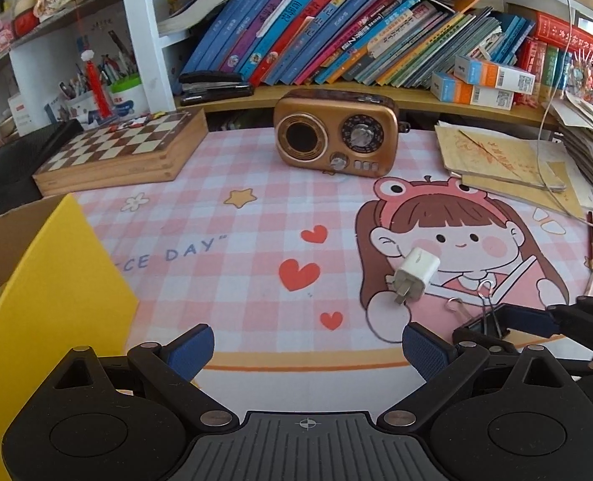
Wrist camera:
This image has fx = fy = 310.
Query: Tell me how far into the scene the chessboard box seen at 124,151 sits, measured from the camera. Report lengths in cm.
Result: approximately 35.9 cm
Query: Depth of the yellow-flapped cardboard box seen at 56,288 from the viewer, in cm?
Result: approximately 14.4 cm
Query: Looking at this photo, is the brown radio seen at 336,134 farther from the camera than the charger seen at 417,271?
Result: yes
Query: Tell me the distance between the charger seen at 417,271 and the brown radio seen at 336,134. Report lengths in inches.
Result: approximately 6.9 in
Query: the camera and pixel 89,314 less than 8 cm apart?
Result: no
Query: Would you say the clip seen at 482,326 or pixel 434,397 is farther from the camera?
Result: the clip seen at 482,326
